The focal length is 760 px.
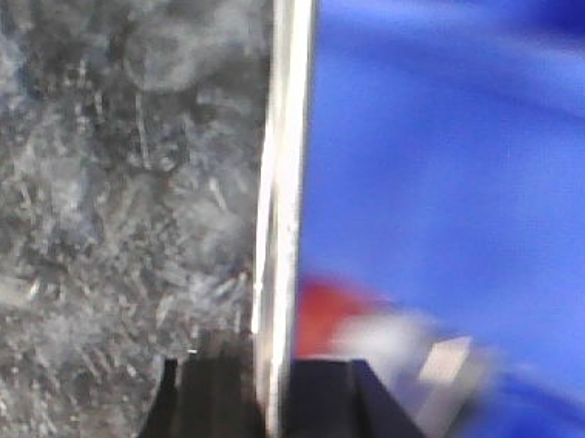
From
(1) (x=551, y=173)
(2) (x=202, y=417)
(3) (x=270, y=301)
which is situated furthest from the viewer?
(1) (x=551, y=173)

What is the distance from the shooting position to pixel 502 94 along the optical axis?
0.947 ft

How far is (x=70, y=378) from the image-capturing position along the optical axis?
0.480 ft

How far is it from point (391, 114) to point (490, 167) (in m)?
0.05

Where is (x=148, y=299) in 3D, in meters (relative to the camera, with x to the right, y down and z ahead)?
(-0.028, 0.016, 0.145)

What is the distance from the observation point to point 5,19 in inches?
5.99

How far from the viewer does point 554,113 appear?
282mm

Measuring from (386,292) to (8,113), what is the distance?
0.29m

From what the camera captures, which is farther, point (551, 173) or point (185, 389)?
point (551, 173)

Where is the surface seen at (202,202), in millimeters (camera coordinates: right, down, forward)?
(-17, -3, 147)

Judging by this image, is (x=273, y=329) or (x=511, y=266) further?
(x=511, y=266)

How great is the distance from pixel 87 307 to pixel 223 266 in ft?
0.09

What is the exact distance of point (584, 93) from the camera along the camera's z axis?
269 millimetres

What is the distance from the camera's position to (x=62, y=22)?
0.492 feet

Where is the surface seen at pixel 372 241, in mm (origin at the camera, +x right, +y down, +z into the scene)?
(41, 12, 398)

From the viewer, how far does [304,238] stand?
420 millimetres

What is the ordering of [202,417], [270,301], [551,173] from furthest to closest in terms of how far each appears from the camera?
1. [551,173]
2. [270,301]
3. [202,417]

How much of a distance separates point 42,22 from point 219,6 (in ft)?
0.12

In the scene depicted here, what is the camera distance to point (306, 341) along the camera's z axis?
428 millimetres

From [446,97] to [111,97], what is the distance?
0.19 meters

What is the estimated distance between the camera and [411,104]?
32.0 cm
